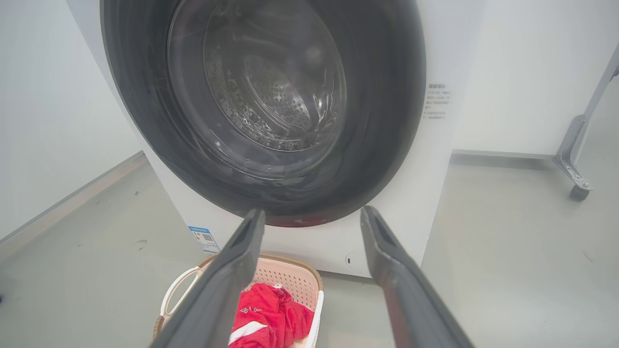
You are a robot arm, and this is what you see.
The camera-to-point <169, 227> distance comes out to 790 millimeters.
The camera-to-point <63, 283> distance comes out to 641 millimeters.
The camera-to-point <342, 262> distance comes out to 543 millimeters.
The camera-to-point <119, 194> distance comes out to 1001 millimeters.
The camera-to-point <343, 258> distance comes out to 536 millimeters.
